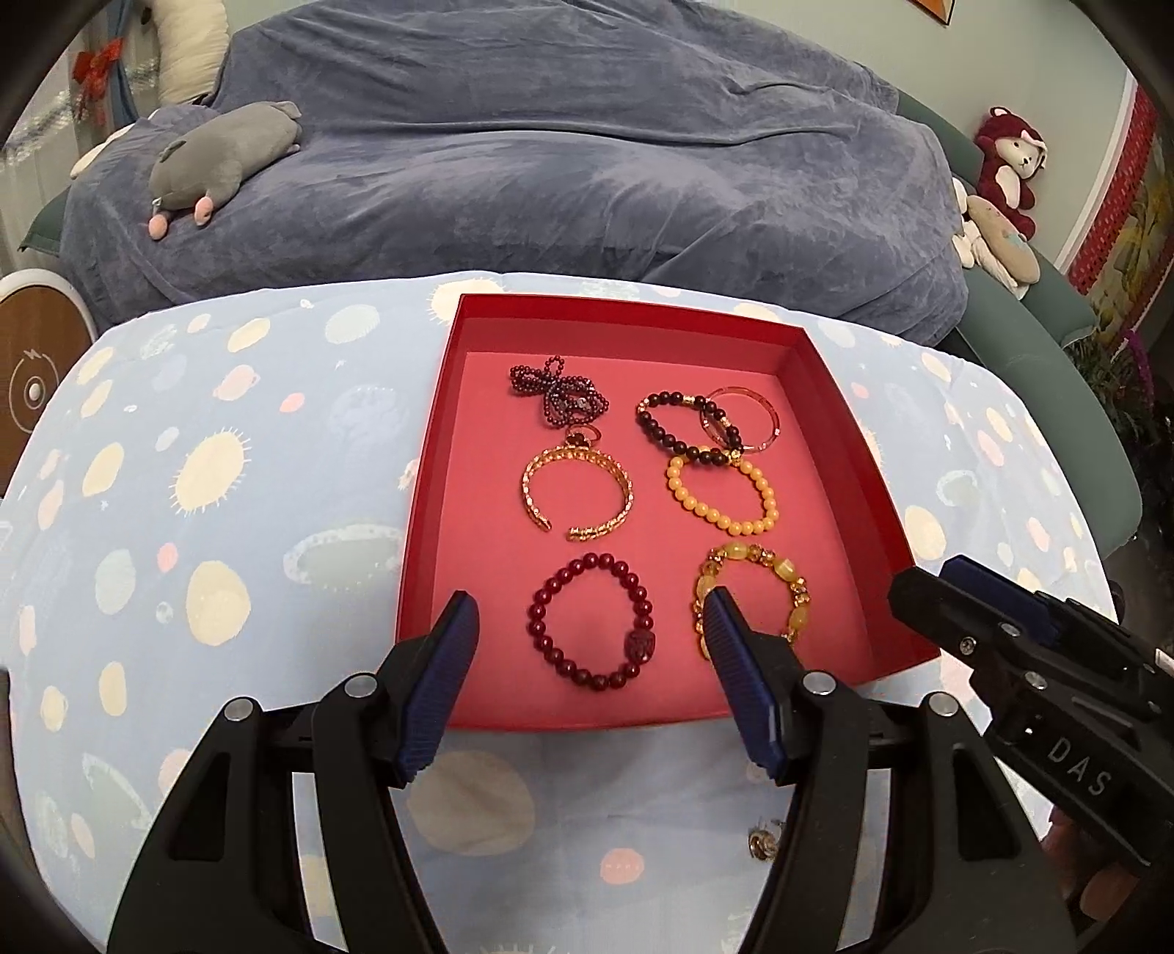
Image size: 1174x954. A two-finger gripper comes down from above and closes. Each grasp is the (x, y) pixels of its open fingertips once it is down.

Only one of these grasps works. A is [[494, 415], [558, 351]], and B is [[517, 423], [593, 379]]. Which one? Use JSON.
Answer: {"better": "B", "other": "blocked"}

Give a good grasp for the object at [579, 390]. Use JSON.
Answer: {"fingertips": [[516, 413], [595, 377]]}

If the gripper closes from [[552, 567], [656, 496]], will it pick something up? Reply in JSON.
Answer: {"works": false, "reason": "slips"}

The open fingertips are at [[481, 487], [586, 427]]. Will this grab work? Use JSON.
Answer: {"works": false, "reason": "slips"}

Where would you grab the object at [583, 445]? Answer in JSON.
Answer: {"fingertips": [[503, 478], [649, 508]]}

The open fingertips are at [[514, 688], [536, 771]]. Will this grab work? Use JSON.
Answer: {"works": true}

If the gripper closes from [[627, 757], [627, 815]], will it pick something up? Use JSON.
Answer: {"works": false, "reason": "misses"}

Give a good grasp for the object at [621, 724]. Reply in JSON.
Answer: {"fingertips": [[593, 698], [597, 756]]}

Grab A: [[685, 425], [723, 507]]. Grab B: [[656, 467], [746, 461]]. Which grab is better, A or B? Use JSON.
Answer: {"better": "A", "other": "slips"}

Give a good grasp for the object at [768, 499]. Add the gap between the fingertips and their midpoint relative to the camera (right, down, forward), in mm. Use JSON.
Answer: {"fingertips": [[706, 436], [717, 488]], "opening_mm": 39, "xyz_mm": [74, -9, 265]}

